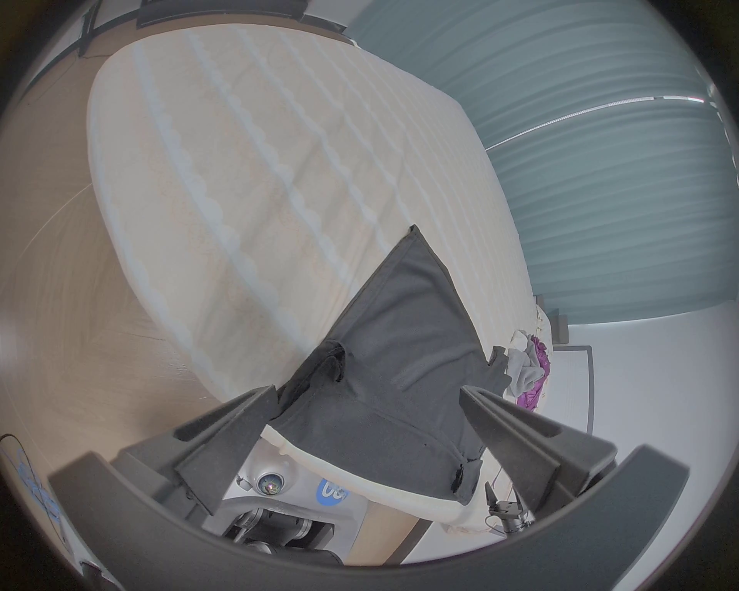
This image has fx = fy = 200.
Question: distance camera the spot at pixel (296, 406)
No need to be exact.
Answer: 16 cm

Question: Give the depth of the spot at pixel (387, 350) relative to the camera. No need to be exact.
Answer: 23 cm

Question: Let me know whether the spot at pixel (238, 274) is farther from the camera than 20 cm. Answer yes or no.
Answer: no

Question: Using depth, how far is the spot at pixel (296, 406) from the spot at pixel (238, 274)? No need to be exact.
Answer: 12 cm

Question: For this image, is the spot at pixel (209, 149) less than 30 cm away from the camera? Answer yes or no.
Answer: yes

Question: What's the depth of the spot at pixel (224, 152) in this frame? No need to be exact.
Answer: 13 cm

